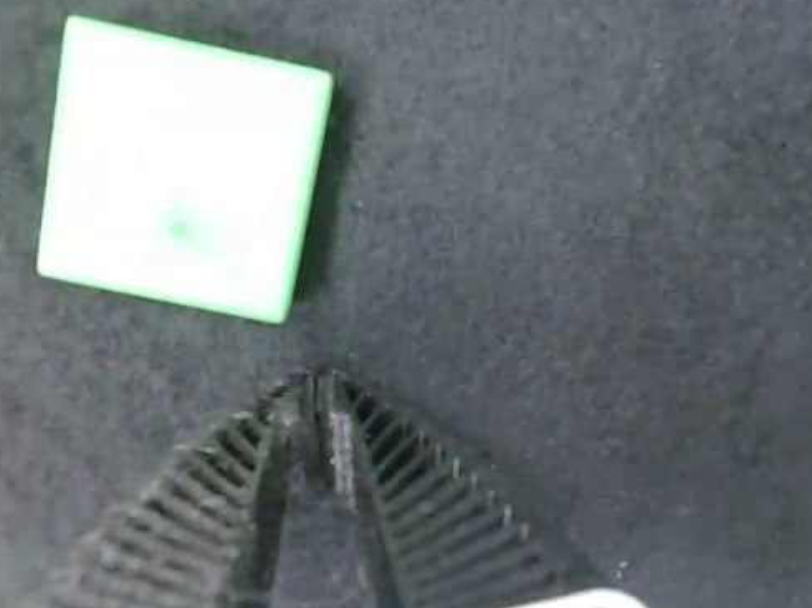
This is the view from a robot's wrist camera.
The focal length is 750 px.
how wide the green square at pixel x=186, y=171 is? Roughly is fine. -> Roughly 4 centimetres.
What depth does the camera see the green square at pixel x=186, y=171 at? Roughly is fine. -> It's roughly 10 centimetres from the lens.
